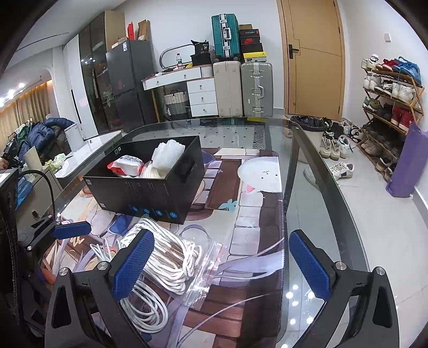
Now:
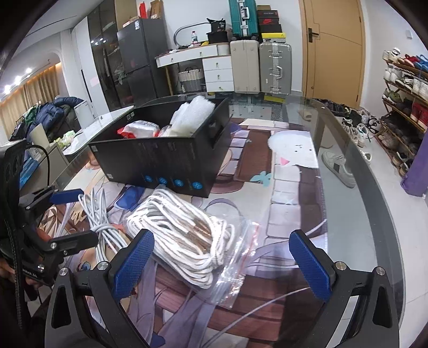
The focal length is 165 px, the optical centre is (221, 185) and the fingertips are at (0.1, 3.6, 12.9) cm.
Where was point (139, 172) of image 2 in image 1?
[127, 204]
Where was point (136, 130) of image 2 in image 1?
[123, 165]
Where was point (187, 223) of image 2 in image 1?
[165, 245]
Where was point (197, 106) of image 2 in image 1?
[170, 149]
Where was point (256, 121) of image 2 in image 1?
[229, 151]
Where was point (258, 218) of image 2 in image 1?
[222, 240]
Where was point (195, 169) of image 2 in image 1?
[170, 203]
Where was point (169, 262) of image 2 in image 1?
[152, 275]
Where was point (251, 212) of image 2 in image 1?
[217, 235]
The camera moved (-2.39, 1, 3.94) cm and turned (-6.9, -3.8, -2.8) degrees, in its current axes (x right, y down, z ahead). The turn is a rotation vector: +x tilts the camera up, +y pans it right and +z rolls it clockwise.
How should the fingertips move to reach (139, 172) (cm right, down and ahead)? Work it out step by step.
Match in image 1: (127, 204)
Lens distortion: too large to triangulate
Depth by eye: about 18.1 cm
Right of the camera: about -10.0 cm
Down from the camera: about -1.6 cm
From the fingertips = (right, down, depth) - fingertips = (-10.0, -1.6, 18.1) - (0.1, 3.6, 12.9) = (-10.1, -5.2, 5.2) cm
Between the fingers? no
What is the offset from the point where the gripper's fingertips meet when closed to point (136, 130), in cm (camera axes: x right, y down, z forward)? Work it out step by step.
Match in image 1: (123, 165)
Lens distortion: too large to triangulate
Depth by eye: about 21.3 cm
Right of the camera: about -12.9 cm
Down from the camera: about -8.3 cm
From the fingertips = (right, down, depth) - fingertips = (-12.9, -8.3, 21.3) - (0.1, 3.6, 12.9) = (-13.0, -11.9, 8.4) cm
Between the fingers? no
